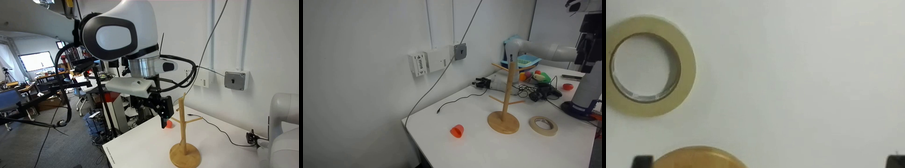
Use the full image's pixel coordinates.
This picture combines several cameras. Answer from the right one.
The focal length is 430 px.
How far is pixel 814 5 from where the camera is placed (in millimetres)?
511

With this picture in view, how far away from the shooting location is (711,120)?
524 millimetres

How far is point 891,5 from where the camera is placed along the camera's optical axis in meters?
0.526

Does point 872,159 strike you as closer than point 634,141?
No

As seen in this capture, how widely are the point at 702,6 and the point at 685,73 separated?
0.079 meters

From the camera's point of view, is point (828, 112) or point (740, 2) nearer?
point (740, 2)

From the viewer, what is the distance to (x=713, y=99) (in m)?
0.518

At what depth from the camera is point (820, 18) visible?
1.692 ft

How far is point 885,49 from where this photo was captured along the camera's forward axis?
1.761ft

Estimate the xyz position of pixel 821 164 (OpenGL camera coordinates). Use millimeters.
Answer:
(82, -103, -559)

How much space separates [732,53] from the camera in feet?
1.668

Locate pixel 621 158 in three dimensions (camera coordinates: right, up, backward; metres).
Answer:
(-0.168, -0.094, -0.518)

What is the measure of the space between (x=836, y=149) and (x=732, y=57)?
0.581 ft

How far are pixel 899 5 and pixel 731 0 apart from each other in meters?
0.191

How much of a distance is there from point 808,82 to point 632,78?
21.2 centimetres

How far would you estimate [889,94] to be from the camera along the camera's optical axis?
551mm

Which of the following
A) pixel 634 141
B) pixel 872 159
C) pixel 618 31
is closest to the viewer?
pixel 618 31

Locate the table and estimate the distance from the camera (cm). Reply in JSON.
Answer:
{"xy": [805, 91], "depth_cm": 53.3}
